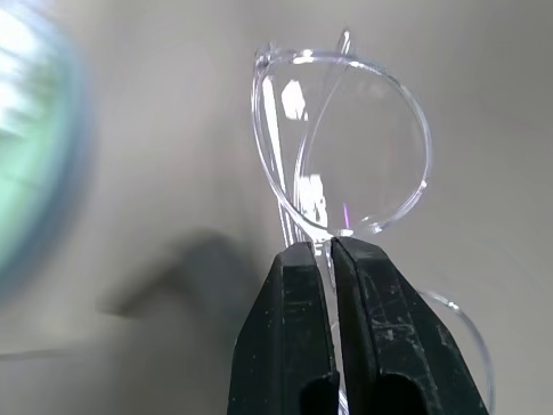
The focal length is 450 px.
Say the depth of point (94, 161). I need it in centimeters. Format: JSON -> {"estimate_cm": 21.3}
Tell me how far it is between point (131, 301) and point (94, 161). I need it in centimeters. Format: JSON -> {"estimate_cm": 7.2}
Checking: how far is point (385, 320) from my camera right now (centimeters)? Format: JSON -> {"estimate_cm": 6.8}
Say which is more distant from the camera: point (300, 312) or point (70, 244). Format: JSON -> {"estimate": "point (70, 244)"}
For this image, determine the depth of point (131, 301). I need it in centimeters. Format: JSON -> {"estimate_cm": 18.6}
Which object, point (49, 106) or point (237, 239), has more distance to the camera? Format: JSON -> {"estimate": "point (49, 106)"}
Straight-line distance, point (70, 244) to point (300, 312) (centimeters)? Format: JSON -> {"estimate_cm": 16.5}
